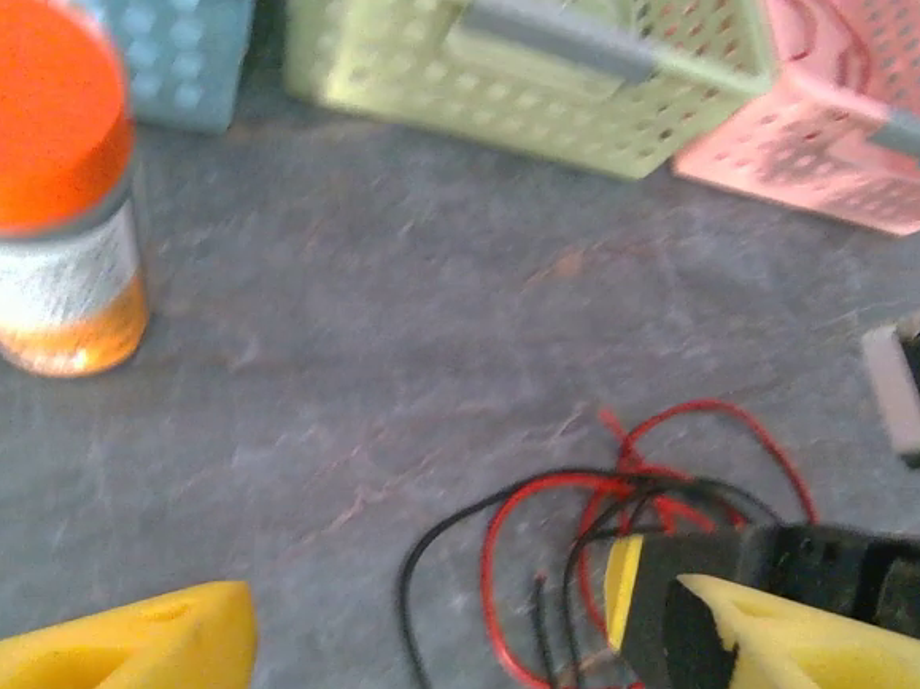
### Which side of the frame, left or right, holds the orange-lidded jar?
left

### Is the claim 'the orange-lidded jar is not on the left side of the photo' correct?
no

